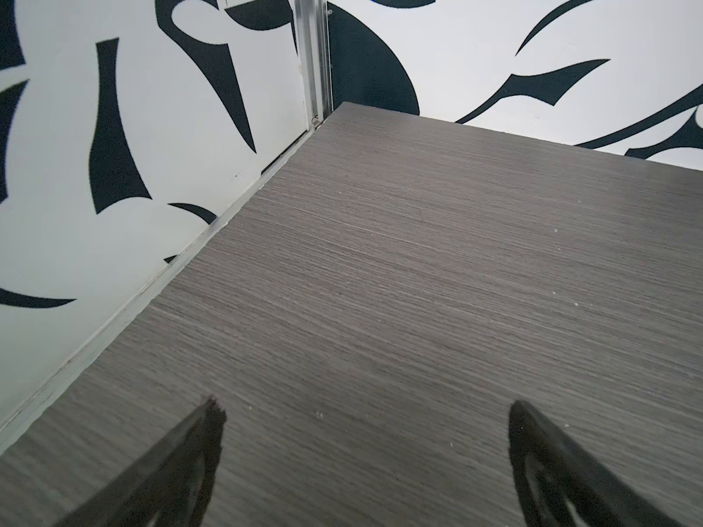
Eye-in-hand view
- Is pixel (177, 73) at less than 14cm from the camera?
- nope
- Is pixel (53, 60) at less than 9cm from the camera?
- nope
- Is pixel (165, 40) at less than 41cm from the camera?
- yep
